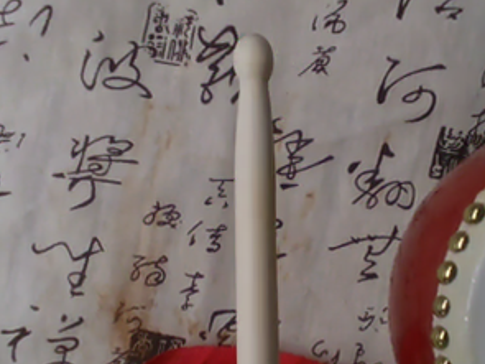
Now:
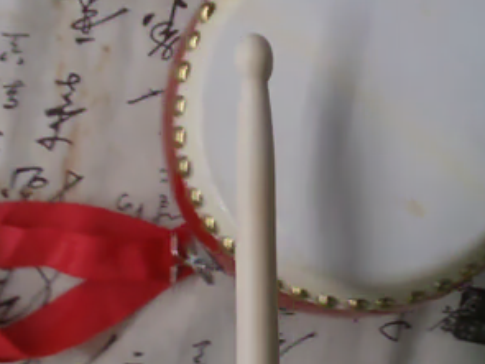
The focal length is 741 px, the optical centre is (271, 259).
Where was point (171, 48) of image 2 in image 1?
[376, 199]
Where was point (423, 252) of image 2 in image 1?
out of view
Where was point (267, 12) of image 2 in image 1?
out of view
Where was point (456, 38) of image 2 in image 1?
out of view
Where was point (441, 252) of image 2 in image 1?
out of view
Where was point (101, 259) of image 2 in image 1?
out of view
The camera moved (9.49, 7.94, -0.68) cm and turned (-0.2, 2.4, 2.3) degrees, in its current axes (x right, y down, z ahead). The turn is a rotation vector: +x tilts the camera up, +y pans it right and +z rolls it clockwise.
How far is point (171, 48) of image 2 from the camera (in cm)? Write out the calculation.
In image 1: (376, 199)
Lens distortion: small
Corrected for the turn = (376, 199) rotated by (0.2, -2.4, -2.3) degrees = (342, 193)
Disparity in x = 342 − 171 = 171 px
Pixels from centre = 342 − 271 = 71 px
Depth = (focal length × move right − pixels from centre × move ahead) ÷ disparity = (741 × 9.49 − 71 × (-0.68)) ÷ 171 = (7032.09 − (-48.28)) ÷ 171 = 7080.37 ÷ 171 = 41.4 cm
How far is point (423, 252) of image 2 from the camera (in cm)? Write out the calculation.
In image 1: out of view, so can't triangulate
Estimated depth ≈ 30.7 cm
